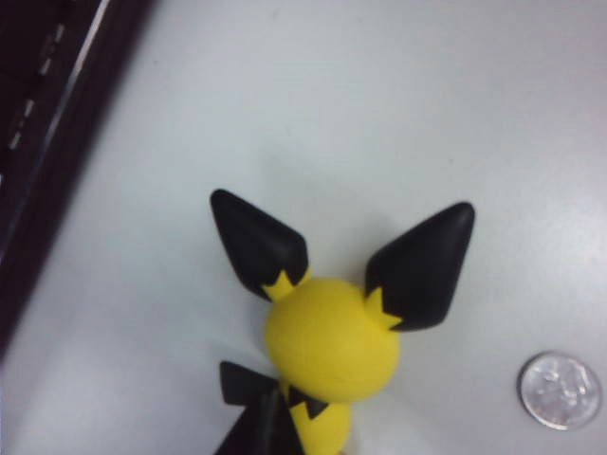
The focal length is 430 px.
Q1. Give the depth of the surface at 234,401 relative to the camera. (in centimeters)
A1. 11.9

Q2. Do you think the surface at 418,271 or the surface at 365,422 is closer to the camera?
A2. surface at 418,271

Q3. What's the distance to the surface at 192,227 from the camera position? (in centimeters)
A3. 12.7

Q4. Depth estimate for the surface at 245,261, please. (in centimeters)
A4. 9.0

